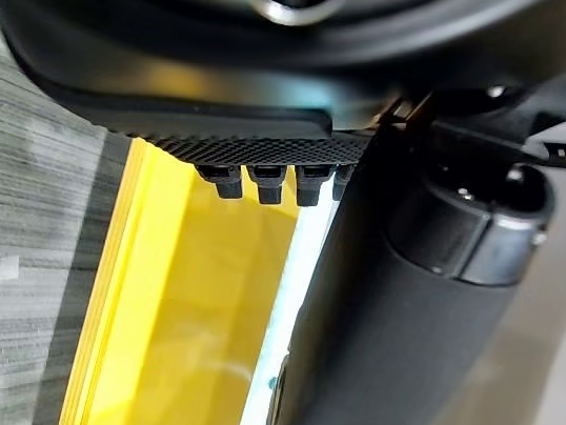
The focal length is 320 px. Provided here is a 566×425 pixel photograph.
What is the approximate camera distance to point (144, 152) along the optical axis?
509 millimetres

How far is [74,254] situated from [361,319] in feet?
2.33

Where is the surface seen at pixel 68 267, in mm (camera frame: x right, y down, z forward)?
(-413, 108, 628)

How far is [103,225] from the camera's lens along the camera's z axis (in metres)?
0.66

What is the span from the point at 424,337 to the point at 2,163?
66.4 centimetres

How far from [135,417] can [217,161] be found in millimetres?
650

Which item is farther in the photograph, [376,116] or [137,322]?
[137,322]

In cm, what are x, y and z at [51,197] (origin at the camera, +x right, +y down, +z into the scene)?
(-41.0, -2.6, 58.3)

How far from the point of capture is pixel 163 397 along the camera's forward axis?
2.032 feet

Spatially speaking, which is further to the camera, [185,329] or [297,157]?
[185,329]

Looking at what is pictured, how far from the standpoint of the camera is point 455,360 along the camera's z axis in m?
0.06

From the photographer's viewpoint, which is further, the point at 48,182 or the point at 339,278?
the point at 48,182

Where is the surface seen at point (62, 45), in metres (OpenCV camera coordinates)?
(-0.033, -0.025, 0.050)

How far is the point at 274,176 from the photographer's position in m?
0.18

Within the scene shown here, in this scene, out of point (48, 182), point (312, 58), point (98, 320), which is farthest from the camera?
point (48, 182)

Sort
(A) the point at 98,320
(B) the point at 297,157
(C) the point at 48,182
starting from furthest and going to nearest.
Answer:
(C) the point at 48,182, (A) the point at 98,320, (B) the point at 297,157

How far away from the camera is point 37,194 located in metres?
0.57

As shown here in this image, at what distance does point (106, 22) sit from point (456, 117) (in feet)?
0.18

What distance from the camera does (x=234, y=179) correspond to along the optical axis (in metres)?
0.18

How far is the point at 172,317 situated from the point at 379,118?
613 mm

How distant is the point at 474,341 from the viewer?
0.196 ft

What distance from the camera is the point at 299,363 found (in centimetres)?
7.7
